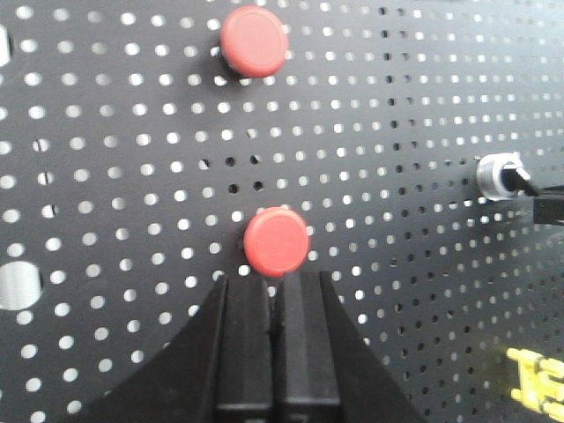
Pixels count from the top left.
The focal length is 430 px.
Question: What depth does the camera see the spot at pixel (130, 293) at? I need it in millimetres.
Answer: Approximately 225 millimetres

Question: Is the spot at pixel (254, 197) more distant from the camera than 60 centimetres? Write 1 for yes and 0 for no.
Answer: 0

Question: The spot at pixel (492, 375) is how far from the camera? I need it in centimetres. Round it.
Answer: Approximately 35 centimetres

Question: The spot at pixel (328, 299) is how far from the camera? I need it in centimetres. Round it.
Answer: Approximately 10 centimetres

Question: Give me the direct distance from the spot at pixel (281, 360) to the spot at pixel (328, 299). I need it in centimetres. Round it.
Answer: Approximately 2 centimetres

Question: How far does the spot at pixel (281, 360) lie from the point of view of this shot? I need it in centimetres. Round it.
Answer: Approximately 8 centimetres

